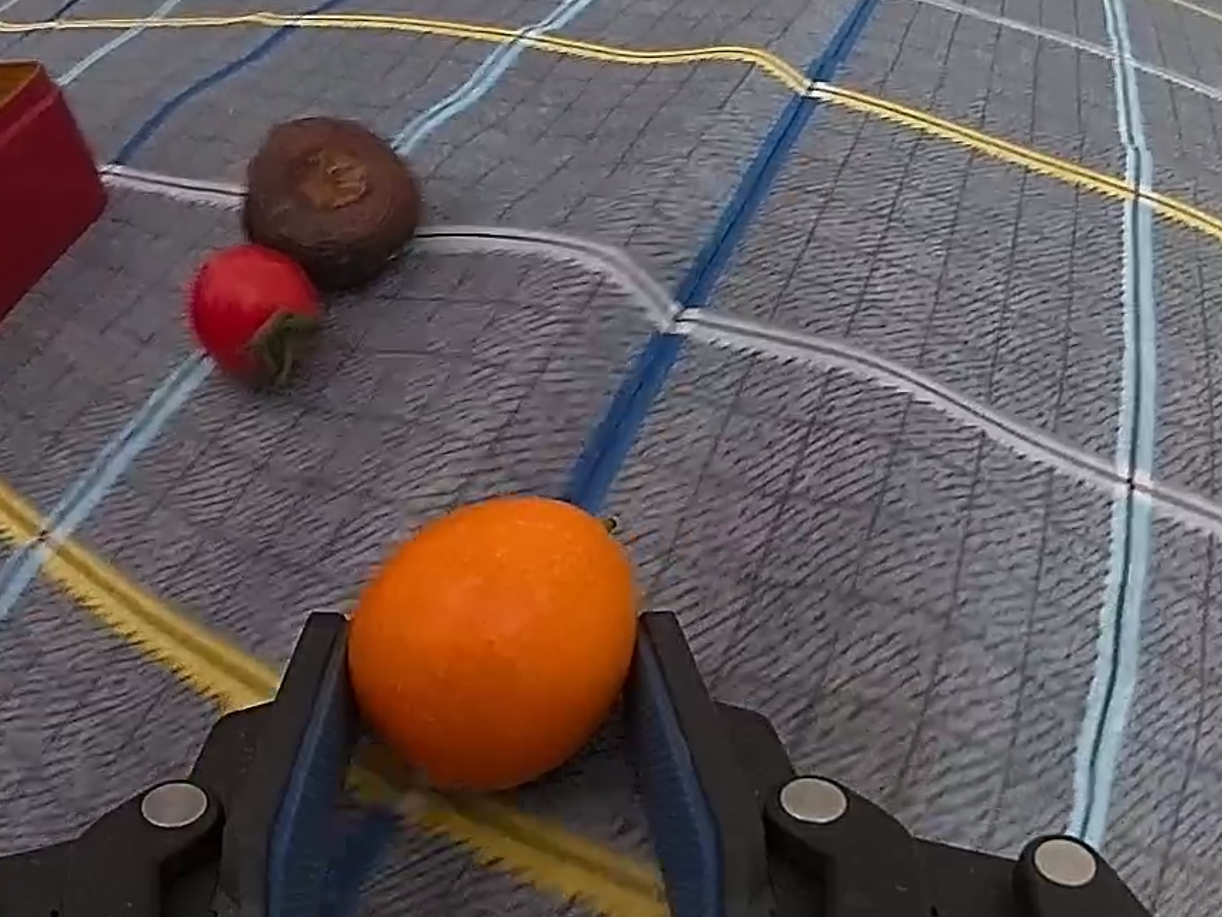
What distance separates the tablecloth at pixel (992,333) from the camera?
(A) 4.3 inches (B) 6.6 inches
(B)
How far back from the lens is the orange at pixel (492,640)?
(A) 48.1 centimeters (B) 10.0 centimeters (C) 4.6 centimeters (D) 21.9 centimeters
(B)
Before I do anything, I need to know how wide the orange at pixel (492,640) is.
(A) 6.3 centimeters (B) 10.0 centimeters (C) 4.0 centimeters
(C)
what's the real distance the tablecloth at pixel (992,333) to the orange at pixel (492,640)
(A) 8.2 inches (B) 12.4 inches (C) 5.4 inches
(C)
